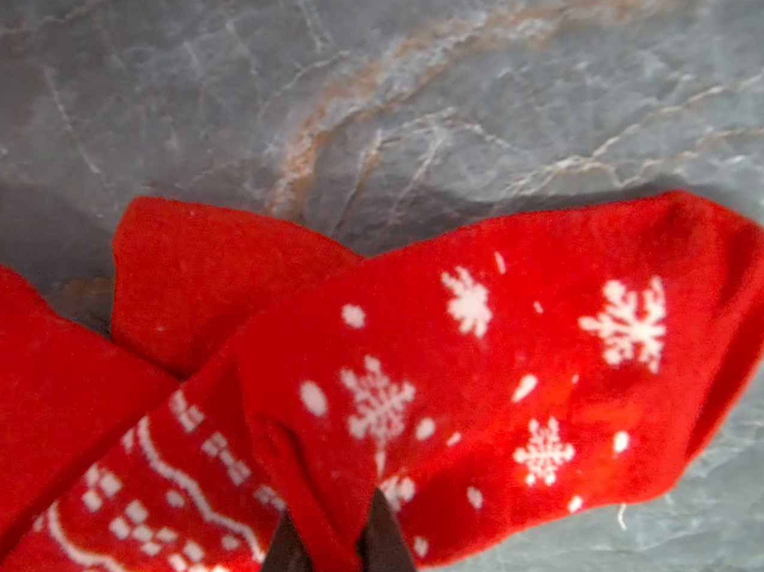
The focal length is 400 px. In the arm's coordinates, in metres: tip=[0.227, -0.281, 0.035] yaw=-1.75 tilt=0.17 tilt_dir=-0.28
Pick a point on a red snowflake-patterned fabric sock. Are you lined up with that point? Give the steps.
Red snowflake-patterned fabric sock: pixel (515, 371)
Where the gripper would land: (325, 448)
Gap right in the picture ≈ 0.041 m
Gap up in the picture ≈ 0.033 m
Picture right, in the arm's axes = (cos(yaw), sin(yaw)) = (cos(-1.75), sin(-1.75)) = (-0.178, -0.984)
Picture up, in the arm's axes = (-sin(yaw), cos(yaw)) = (0.984, -0.178)
Move = gap right × picture right + gap up × picture up = 0.041 × (-0.178, -0.984) + 0.033 × (0.984, -0.178) = (0.025, -0.046) m
Target = tip + move = (0.227, -0.281) + (0.025, -0.046) = (0.252, -0.327) m
Distance to move = √(0.025² + (-0.046)²) = 0.052 m
Lined up (within 0.02 m)? 0.052 ≥ 0.02, so no
